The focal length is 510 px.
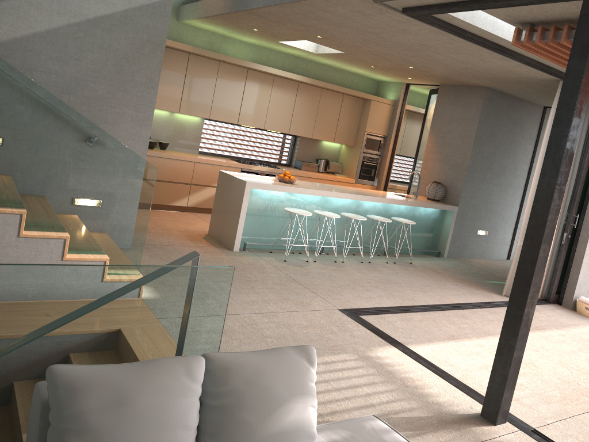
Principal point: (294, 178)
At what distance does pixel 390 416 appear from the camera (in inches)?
127

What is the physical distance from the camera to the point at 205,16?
7205 millimetres

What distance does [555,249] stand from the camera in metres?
7.10

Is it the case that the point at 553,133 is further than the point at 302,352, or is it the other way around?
the point at 553,133

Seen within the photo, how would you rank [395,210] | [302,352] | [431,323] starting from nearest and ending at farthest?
[302,352] < [431,323] < [395,210]

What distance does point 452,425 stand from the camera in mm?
3268

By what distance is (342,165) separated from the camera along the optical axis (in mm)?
10287

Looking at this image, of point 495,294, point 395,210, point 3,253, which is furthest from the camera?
point 395,210

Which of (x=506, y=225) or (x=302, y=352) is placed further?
(x=506, y=225)

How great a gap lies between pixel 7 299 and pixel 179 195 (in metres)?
6.20

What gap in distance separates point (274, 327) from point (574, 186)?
5.06m

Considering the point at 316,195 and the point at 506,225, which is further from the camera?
the point at 506,225

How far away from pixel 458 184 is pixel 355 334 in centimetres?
494

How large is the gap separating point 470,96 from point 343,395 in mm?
6573

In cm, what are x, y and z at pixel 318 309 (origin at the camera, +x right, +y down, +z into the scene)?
(24, 127, 492)

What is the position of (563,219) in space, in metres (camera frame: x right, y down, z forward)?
(3.74, 0.57, 7.06)

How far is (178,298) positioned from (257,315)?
7.58ft

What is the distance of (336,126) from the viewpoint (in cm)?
974

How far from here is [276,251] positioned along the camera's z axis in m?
6.81

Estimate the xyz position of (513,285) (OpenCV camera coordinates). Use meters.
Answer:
(1.45, 0.71, 3.38)

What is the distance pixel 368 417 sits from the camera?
8.07ft

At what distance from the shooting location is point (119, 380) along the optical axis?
1490 mm

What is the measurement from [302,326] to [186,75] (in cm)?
491
